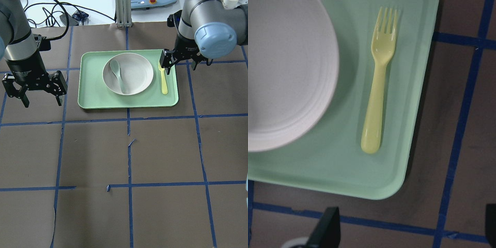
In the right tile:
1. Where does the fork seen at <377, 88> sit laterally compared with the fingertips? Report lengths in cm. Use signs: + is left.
3.0
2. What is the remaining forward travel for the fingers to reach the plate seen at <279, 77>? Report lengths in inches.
4.5
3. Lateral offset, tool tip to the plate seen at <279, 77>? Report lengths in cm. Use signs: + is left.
13.9
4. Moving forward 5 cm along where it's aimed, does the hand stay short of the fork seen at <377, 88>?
yep
